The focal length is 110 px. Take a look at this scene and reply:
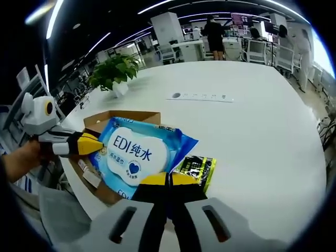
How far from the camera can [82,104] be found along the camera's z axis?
1012 mm

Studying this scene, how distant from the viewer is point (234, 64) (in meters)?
0.634

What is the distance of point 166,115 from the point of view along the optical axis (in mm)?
413

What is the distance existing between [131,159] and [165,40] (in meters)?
5.763

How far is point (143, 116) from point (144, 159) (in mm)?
285

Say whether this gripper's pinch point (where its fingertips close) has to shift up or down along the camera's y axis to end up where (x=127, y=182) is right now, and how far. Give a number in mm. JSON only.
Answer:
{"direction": "down", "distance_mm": 19}

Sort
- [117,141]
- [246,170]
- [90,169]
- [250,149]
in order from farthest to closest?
[90,169] > [250,149] > [246,170] > [117,141]

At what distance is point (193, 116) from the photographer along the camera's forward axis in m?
0.369

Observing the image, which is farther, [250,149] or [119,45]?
[119,45]

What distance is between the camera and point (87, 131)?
1.254 feet

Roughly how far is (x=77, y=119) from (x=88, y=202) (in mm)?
855

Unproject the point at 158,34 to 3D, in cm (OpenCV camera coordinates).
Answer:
(-49.4, -437.8, 407.2)

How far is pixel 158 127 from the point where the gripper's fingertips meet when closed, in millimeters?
58

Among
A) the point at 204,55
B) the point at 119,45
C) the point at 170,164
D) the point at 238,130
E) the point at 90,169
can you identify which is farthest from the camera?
the point at 119,45

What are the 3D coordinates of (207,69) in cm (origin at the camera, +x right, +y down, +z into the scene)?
(25.7, -35.8, 64.0)

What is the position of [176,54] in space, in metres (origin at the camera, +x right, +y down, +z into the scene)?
(0.241, -2.053, 2.760)

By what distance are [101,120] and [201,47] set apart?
3.278 meters

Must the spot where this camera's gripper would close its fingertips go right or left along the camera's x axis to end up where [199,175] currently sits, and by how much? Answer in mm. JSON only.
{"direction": "right", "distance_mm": 59}

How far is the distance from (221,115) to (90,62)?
705.5 centimetres

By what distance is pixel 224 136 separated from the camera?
0.911 ft

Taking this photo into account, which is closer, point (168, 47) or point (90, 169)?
point (90, 169)

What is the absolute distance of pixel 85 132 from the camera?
375 mm

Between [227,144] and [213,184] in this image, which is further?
[227,144]

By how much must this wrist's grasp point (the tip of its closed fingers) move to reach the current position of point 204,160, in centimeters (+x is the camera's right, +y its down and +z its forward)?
(7.7, 3.3, 12.0)

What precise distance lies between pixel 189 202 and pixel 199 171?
7.58 inches

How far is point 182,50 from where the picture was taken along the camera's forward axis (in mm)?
2548

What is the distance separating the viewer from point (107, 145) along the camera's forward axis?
0.164 metres
